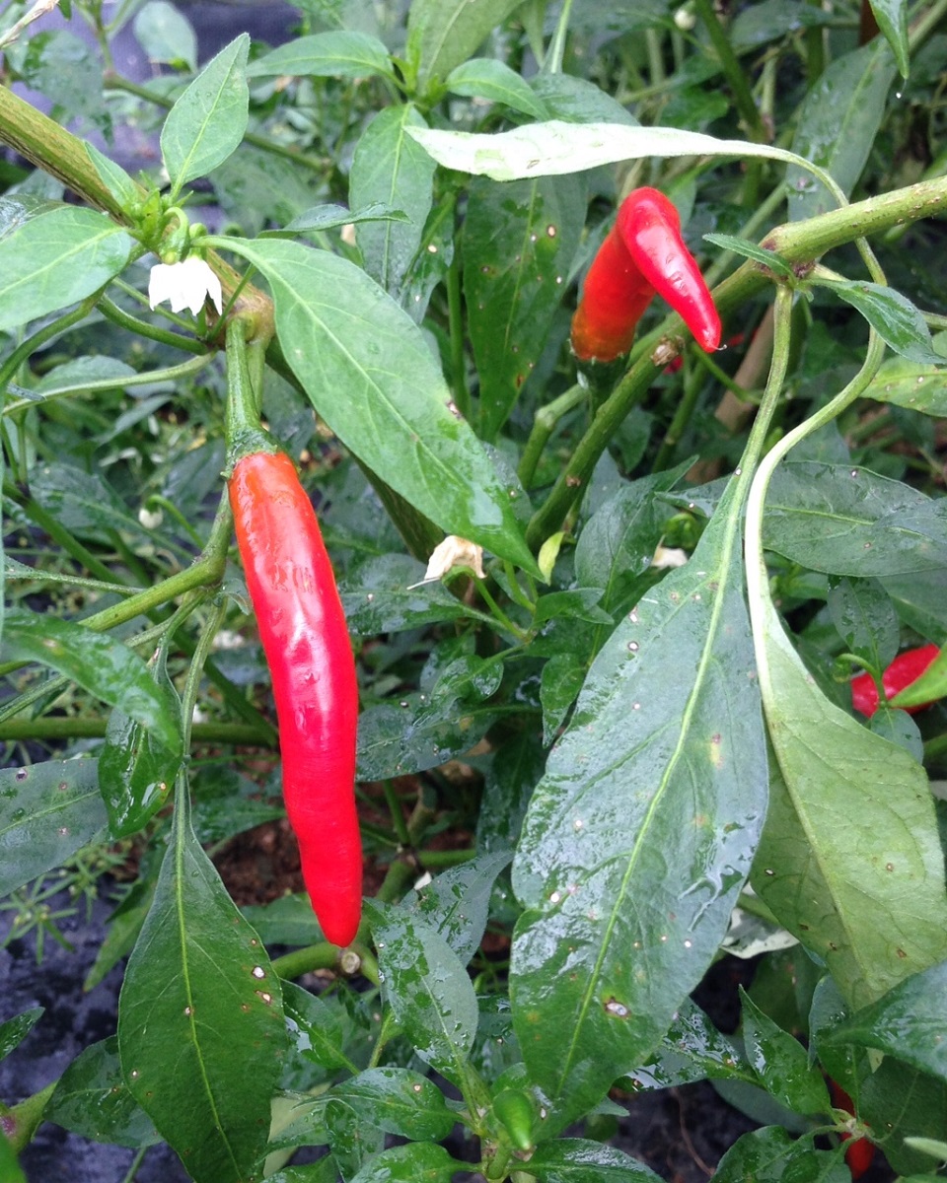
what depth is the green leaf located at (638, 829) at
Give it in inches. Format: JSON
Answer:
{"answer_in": 10.8}
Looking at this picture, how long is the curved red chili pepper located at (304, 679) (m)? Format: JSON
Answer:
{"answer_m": 0.097}
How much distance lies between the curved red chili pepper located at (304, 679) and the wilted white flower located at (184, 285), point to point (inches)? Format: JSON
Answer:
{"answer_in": 3.2}
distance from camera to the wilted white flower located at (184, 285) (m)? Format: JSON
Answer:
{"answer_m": 0.295}
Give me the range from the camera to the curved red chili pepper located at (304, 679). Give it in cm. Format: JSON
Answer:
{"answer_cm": 29.2}
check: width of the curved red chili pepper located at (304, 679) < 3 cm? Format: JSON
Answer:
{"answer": true}
